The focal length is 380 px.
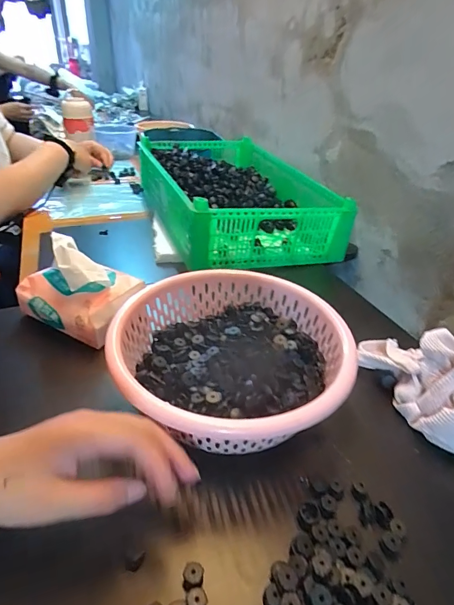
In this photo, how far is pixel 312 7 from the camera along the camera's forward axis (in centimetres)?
76.9

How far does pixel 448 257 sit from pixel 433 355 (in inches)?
10.26

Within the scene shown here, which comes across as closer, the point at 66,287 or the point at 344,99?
the point at 66,287

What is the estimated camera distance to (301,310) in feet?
1.431

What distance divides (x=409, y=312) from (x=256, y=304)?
0.330m

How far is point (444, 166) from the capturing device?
548mm

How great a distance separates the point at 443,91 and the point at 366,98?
0.154m

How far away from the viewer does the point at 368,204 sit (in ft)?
2.314

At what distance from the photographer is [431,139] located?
0.555m

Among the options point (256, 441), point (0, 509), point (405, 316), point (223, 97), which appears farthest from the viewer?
point (223, 97)

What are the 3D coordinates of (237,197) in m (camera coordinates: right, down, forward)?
(0.022, -0.214, 0.773)

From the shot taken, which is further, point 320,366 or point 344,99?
point 344,99

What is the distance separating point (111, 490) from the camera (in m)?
0.248

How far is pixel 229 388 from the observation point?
0.342 meters

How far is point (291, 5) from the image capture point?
0.808m

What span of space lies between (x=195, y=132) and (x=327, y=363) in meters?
0.867

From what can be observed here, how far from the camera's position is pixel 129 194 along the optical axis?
926 mm

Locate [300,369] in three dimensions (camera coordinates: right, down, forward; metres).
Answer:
(0.072, 0.065, 0.368)

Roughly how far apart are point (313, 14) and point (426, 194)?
48.8 cm

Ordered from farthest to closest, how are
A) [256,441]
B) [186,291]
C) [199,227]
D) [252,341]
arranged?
[199,227]
[186,291]
[252,341]
[256,441]

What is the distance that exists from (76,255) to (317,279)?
0.391m

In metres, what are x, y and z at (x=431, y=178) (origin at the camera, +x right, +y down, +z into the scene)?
(0.306, -0.186, 0.569)

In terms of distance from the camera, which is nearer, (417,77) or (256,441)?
(256,441)
